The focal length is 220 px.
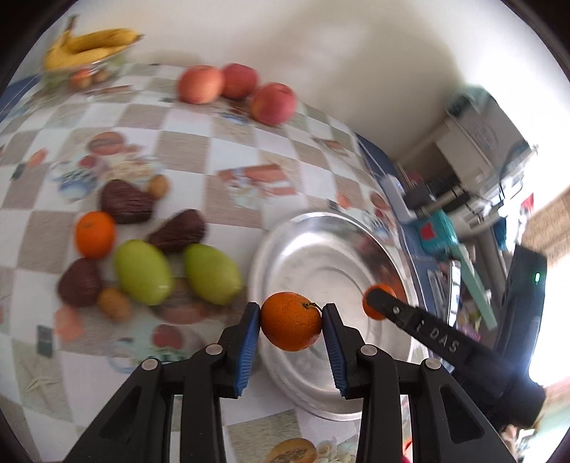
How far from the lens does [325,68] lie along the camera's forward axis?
36.2 cm

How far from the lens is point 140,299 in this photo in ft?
0.407

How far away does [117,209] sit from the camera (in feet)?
0.437

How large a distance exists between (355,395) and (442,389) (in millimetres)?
32

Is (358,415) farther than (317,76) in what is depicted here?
No

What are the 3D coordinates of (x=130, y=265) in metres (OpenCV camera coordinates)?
(-0.106, 0.010, 0.119)

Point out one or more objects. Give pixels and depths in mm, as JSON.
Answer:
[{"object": "orange", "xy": [291, 321], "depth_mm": 109}]

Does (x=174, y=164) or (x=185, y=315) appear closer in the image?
(x=185, y=315)

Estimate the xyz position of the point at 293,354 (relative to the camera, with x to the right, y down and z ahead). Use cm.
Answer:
(0.5, 9.7, 18.8)

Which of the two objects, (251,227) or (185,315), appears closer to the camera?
(185,315)

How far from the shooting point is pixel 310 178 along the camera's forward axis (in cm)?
30.4

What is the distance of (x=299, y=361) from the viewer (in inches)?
7.41

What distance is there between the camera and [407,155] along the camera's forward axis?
61.3 cm

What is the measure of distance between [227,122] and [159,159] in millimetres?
126

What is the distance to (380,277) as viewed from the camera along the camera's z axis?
0.293 m

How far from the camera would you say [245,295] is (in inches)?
7.54

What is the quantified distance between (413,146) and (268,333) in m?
0.755

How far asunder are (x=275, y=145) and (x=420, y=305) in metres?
0.367
